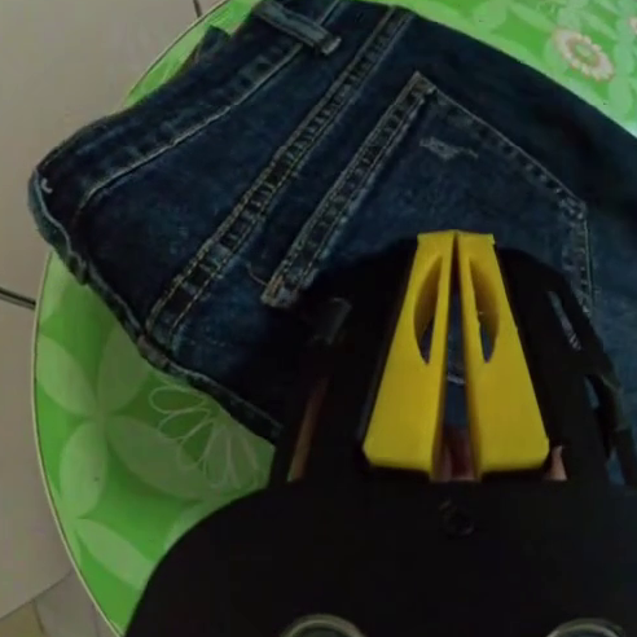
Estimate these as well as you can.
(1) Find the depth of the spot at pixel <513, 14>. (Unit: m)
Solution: 0.228 metres.
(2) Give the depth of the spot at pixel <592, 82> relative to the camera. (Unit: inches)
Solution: 8.4 inches.
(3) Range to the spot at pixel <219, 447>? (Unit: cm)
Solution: 18.1 centimetres.
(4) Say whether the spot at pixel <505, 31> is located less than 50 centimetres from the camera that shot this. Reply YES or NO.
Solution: YES.
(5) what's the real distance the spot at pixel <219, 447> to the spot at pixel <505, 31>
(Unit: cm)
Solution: 37.7 centimetres.
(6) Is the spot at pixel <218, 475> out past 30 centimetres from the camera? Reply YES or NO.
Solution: NO.
